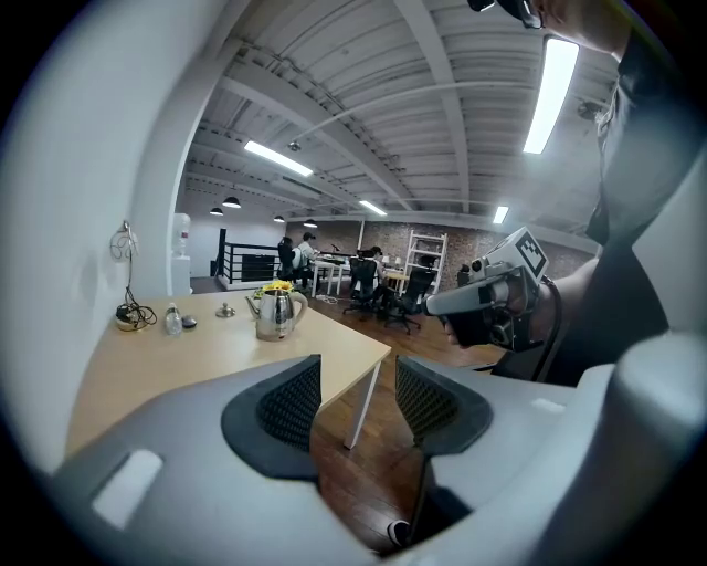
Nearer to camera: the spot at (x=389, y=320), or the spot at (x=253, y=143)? spot at (x=253, y=143)
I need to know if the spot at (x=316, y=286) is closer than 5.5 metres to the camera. yes
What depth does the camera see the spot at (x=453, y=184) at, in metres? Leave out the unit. 3.05
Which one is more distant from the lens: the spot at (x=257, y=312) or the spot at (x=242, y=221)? spot at (x=242, y=221)
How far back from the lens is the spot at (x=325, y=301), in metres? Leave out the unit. 3.56
